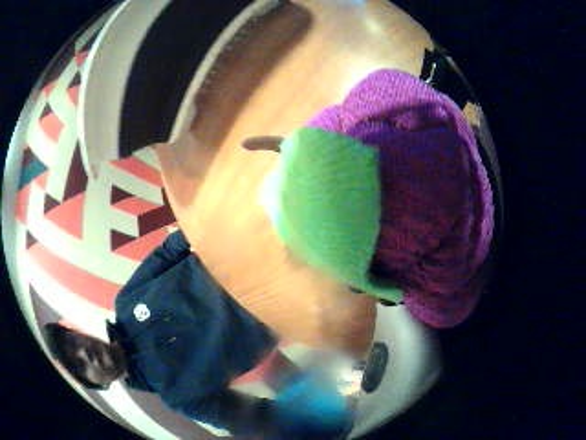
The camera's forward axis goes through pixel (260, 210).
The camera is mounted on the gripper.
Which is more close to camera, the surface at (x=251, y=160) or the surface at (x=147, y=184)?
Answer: surface at (x=251, y=160)
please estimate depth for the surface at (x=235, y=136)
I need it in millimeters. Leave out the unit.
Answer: 128
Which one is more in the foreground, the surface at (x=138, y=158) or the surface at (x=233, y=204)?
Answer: surface at (x=233, y=204)
